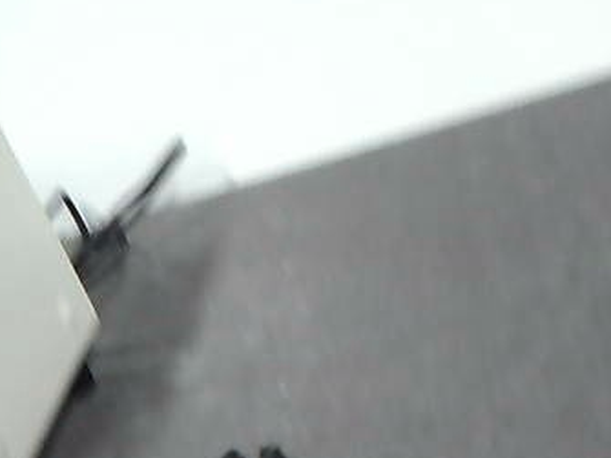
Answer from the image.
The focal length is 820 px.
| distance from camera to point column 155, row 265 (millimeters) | 661 |
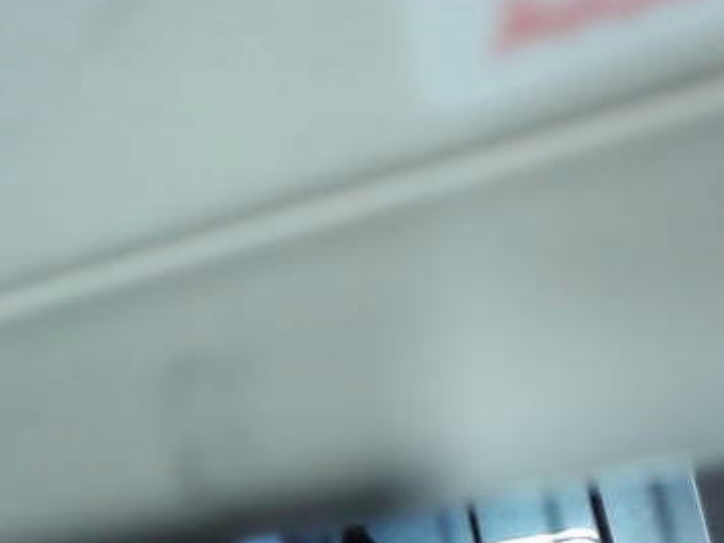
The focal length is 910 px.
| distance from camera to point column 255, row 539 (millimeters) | 118 |
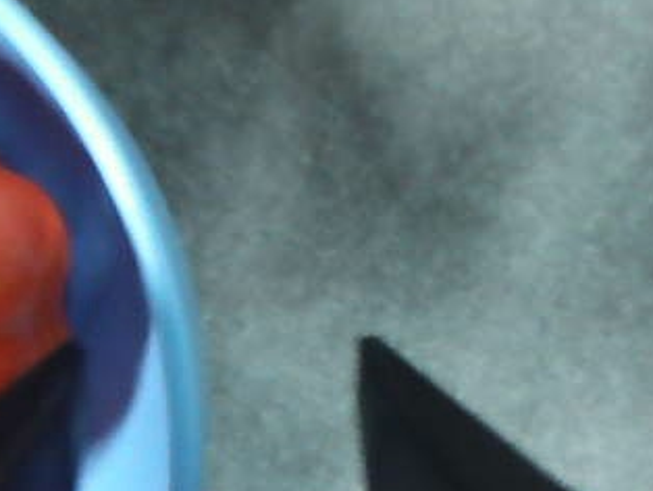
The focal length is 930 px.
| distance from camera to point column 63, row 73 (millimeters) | 94 |
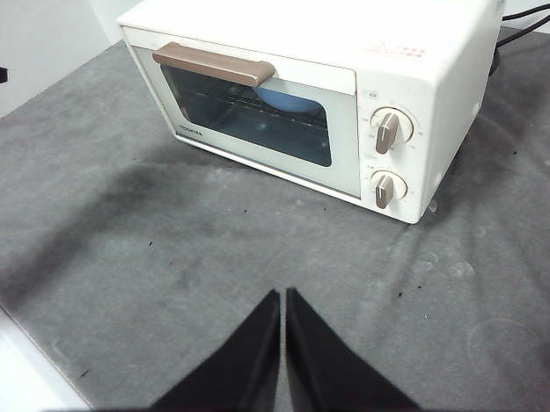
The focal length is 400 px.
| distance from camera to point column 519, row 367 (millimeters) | 335 |
